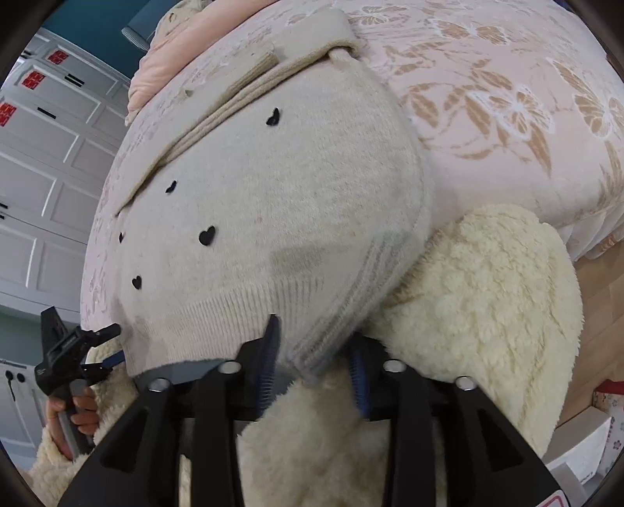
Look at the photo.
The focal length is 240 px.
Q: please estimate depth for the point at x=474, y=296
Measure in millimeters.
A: 91 mm
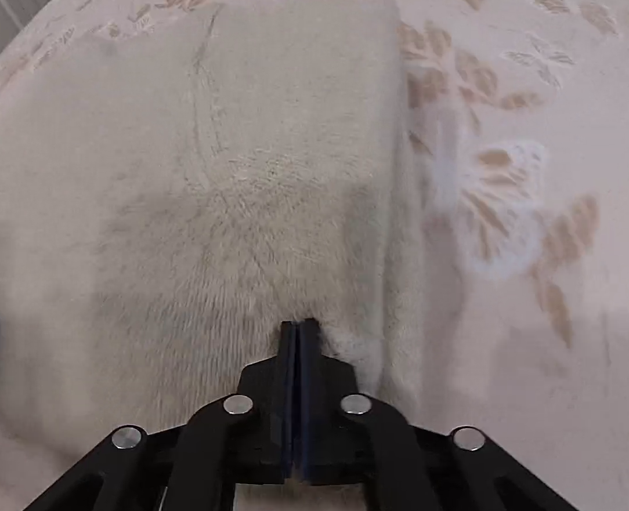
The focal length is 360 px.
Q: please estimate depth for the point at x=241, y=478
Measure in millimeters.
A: 67 mm
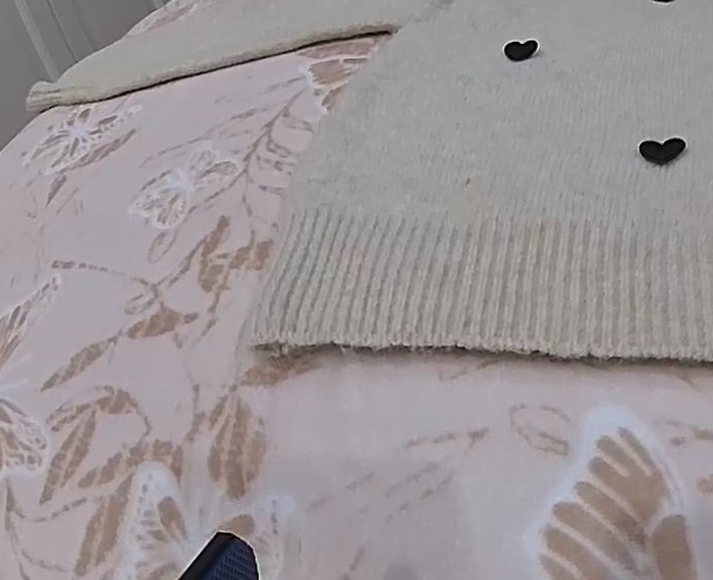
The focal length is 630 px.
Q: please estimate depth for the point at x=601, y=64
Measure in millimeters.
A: 291 mm
